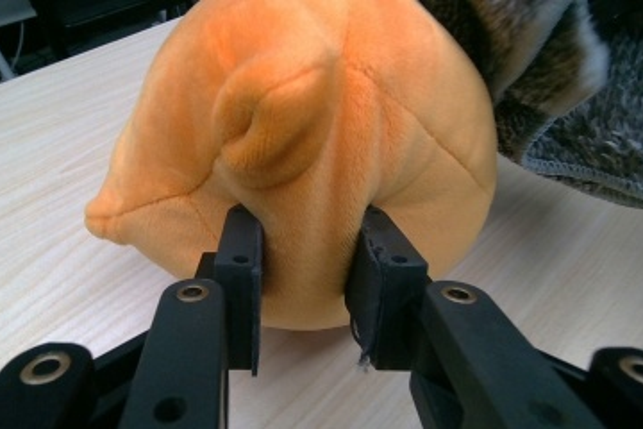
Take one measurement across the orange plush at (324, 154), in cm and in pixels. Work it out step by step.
Actual span ≈ 11.3 cm
Endpoints: (152, 63), (476, 235)
Apparent span = √((476 − 152)² + (235 − 63)²) = 367 px
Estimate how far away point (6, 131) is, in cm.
28.9
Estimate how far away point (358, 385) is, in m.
0.15
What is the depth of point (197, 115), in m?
0.09
